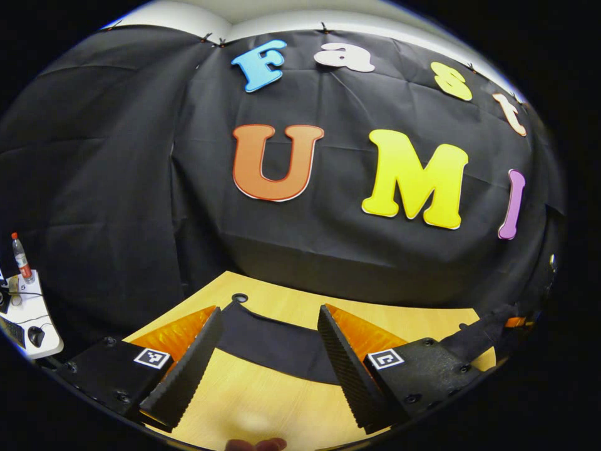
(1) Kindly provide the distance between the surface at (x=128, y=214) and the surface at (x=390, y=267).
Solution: 93.1 cm
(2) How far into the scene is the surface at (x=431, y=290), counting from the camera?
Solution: 56.2 cm
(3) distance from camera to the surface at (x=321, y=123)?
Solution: 54.9 cm
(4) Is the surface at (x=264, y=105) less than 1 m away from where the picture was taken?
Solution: yes
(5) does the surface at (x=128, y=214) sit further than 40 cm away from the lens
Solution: yes
